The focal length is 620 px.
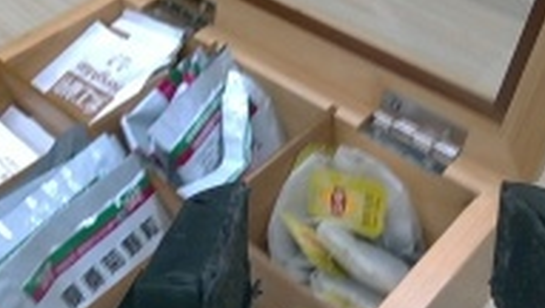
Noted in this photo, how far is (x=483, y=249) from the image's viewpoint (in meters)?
0.207

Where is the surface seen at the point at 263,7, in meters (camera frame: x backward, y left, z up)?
(-0.281, 0.003, 0.065)

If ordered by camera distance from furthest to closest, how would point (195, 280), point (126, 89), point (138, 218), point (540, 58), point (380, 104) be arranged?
point (126, 89) → point (380, 104) → point (138, 218) → point (540, 58) → point (195, 280)

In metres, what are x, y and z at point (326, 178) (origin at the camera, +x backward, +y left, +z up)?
(-0.244, -0.022, -0.010)

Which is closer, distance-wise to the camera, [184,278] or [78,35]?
[184,278]

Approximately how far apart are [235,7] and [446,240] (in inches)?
5.84

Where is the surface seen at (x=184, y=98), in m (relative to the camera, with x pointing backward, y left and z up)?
(-0.247, 0.034, 0.021)

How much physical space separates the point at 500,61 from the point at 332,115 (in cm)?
6.7

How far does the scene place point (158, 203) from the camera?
0.758 ft

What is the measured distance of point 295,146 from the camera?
238mm

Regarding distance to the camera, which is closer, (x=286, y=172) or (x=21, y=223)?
(x=21, y=223)

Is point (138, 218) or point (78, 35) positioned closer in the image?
point (138, 218)

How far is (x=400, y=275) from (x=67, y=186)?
0.122 meters

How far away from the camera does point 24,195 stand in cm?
22.1

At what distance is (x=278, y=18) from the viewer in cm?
27.2

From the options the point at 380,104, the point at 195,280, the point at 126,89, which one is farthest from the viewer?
the point at 126,89

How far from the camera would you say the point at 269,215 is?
0.243 metres

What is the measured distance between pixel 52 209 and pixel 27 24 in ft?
0.897

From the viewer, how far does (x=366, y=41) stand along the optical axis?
253 mm

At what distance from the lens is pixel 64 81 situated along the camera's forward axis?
297 mm

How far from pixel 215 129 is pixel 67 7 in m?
0.264

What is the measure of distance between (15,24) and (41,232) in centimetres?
28.5

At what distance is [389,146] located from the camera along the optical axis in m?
0.233
